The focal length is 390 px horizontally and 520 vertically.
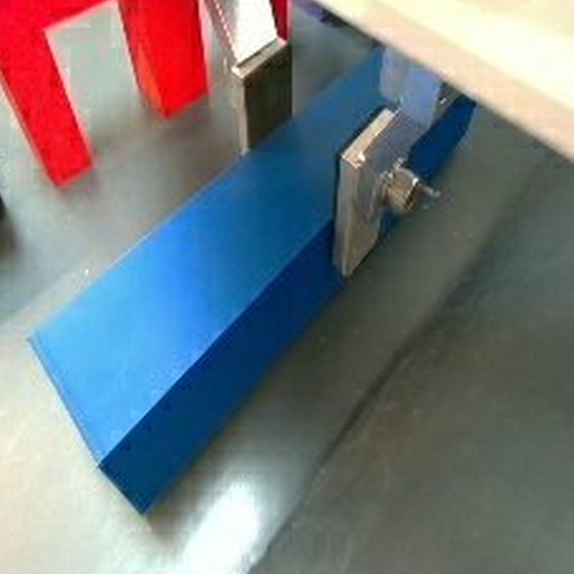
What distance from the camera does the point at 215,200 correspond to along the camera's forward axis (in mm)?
127

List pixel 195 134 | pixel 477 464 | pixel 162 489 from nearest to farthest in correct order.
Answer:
pixel 477 464 → pixel 162 489 → pixel 195 134

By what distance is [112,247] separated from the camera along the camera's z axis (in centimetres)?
17.5

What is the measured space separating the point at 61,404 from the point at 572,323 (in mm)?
168

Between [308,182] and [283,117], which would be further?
[283,117]

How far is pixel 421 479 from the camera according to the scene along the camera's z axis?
0.101m

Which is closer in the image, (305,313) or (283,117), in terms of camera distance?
(305,313)

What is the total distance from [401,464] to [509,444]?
0.027 m

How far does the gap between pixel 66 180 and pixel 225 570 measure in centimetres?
15.7

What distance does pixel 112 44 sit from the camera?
249 mm

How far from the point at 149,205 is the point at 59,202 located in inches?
1.73

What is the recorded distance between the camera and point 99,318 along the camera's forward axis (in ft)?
0.343

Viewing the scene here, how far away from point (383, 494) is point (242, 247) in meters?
0.065

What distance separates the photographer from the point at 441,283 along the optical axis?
169mm

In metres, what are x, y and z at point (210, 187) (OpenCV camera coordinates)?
(-0.025, -0.025, 0.130)

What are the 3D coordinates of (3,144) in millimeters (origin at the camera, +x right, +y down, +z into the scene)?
(-150, -56, 205)

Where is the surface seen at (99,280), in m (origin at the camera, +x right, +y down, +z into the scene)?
(-0.053, -0.001, 0.110)

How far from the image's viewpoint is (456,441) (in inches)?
4.06

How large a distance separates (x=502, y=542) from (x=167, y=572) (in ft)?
0.306

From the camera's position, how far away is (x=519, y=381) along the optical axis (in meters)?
0.106

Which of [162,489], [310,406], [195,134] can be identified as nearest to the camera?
[162,489]

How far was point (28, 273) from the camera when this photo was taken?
0.550 ft

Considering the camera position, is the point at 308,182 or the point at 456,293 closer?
the point at 308,182
